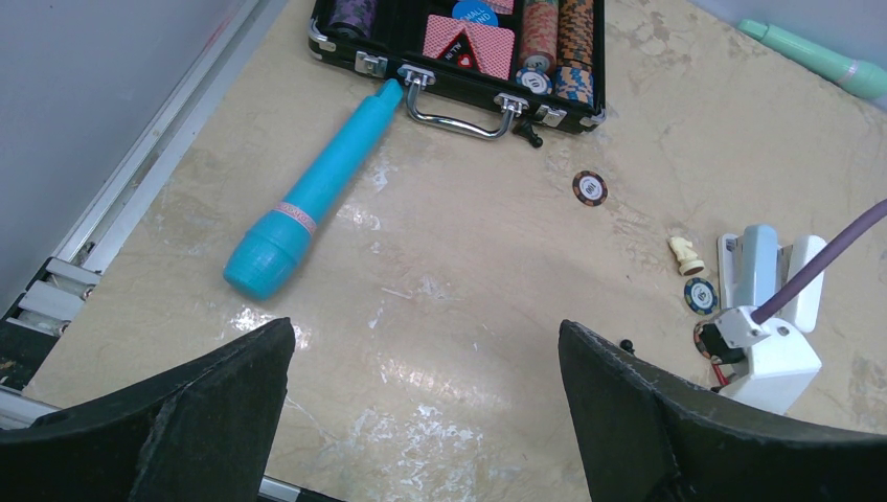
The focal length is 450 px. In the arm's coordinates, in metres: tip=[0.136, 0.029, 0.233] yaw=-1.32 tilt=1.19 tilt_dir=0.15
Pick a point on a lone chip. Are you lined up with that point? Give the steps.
Lone chip: at (589, 187)
Going straight down, the gripper lands at: (364, 375)
Error right in the picture ≈ 0.219 m
Error up in the picture ≈ 0.194 m
Picture right, in the arm's axes = (cos(yaw), sin(yaw)) = (cos(-1.32), sin(-1.32)) = (0.248, -0.969)
Picture up, in the arm's axes = (-sin(yaw), cos(yaw)) = (0.969, 0.248)
Move = error right · picture right + error up · picture up = 0.219 · (0.248, -0.969) + 0.194 · (0.969, 0.248) = (0.242, -0.164) m
Target = tip + move = (0.136, 0.029) + (0.242, -0.164) = (0.378, -0.135) m
Distance to move = √(0.242² + (-0.164)²) = 0.292 m
Lined up (within 0.02 m)? 0.292 ≥ 0.02, so no
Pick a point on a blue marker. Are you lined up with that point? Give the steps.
Blue marker: at (314, 198)
Going straight down, the gripper lands at: (364, 375)
Error right in the picture ≈ -0.051 m
Error up in the picture ≈ 0.131 m
Picture right, in the arm's axes = (cos(yaw), sin(yaw)) = (cos(-1.32), sin(-1.32)) = (0.248, -0.969)
Picture up, in the arm's axes = (-sin(yaw), cos(yaw)) = (0.969, 0.248)
Move = error right · picture right + error up · picture up = -0.051 · (0.248, -0.969) + 0.131 · (0.969, 0.248) = (0.114, 0.082) m
Target = tip + move = (0.136, 0.029) + (0.114, 0.082) = (0.250, 0.111) m
Distance to move = √(0.114² + 0.082²) = 0.140 m
Lined up (within 0.02 m)? 0.140 ≥ 0.02, so no
